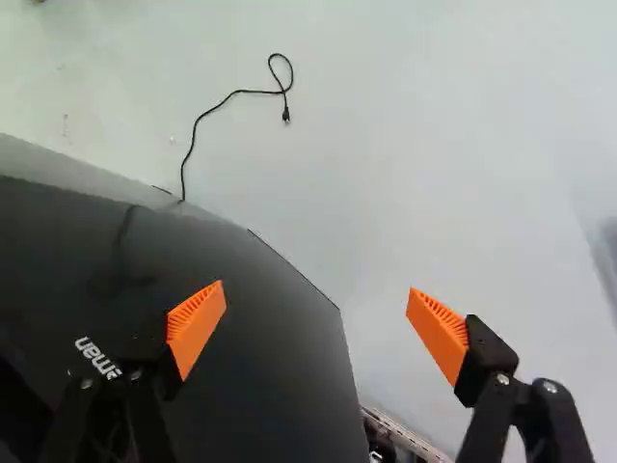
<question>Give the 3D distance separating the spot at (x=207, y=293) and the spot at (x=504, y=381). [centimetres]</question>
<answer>17.4 centimetres</answer>
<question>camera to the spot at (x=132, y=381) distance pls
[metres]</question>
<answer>0.100 metres</answer>
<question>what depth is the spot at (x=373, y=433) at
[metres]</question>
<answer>0.772 metres</answer>
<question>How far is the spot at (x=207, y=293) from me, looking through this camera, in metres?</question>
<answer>0.160 metres</answer>
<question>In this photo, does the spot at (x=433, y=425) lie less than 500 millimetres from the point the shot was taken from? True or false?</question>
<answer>false</answer>
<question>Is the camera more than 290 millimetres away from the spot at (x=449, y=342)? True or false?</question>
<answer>false</answer>
